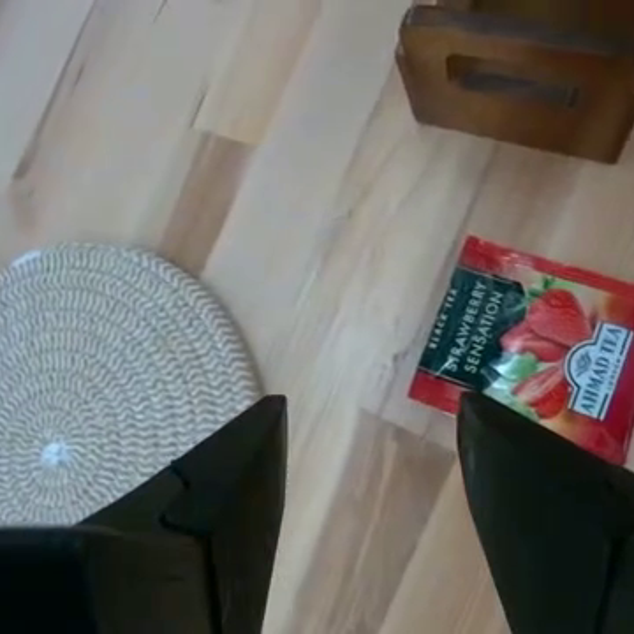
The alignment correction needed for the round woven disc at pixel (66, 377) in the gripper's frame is 128 mm to the left and 57 mm down.
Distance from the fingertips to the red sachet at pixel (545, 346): 115 mm.
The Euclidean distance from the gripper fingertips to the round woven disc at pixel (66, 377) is 198 mm.
